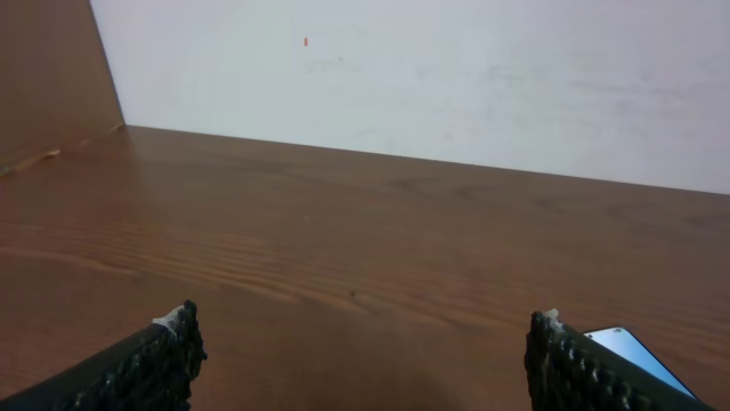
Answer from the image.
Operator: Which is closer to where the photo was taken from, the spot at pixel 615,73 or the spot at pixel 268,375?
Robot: The spot at pixel 268,375
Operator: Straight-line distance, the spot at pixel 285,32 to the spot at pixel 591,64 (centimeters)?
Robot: Roughly 43.9 centimetres
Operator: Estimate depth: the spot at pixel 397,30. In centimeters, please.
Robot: Roughly 52.5 centimetres
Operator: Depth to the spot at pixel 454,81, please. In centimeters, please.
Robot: Roughly 54.7 centimetres
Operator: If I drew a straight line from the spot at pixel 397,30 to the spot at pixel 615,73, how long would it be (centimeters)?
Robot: Roughly 30.8 centimetres
